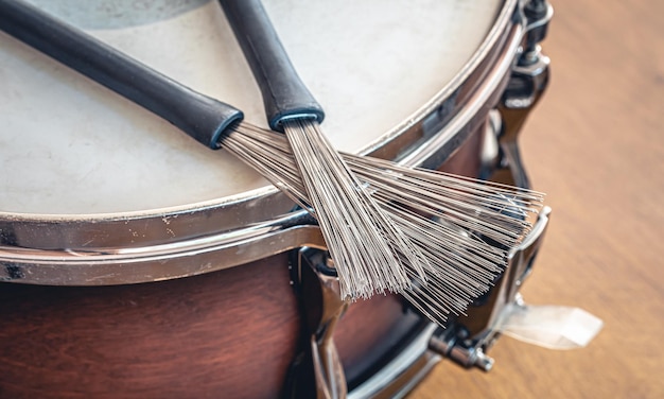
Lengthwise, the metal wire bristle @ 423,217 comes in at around 3.7 inches.
